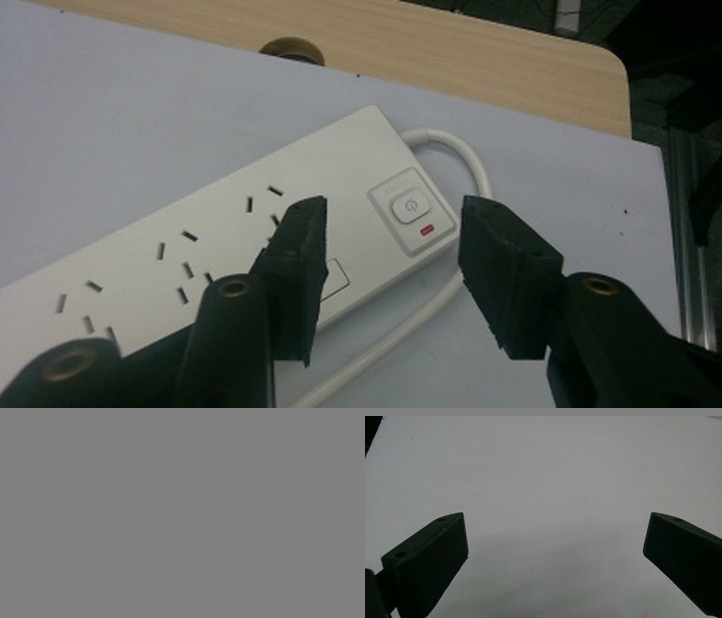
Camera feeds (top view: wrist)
To fit around the rocker switch @ <409, 208>, the fingers should spread 0.018m.
In camera coordinates, the round grommet @ <292, 48> has a depth of 0.274m.
